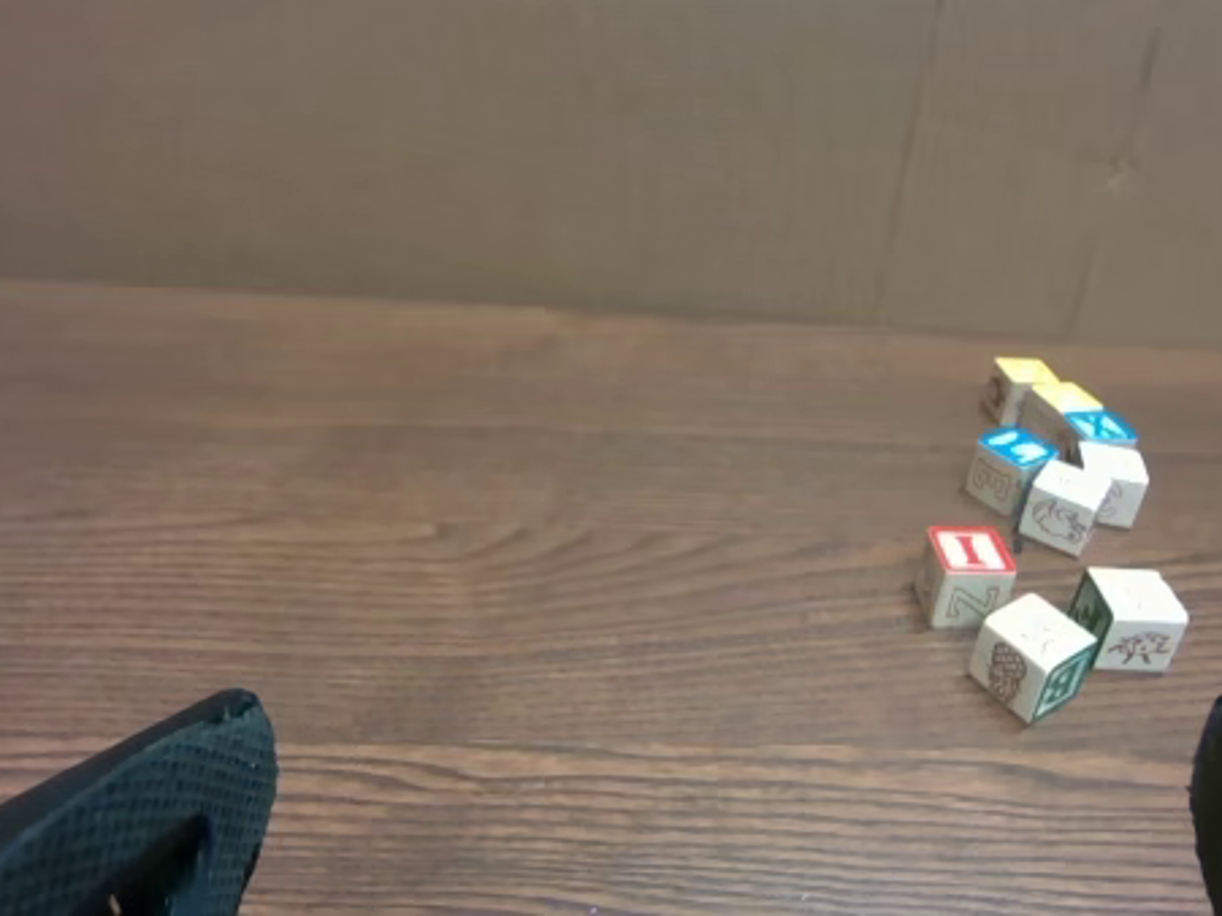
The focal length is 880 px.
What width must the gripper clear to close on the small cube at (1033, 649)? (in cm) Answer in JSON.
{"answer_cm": 4.4}

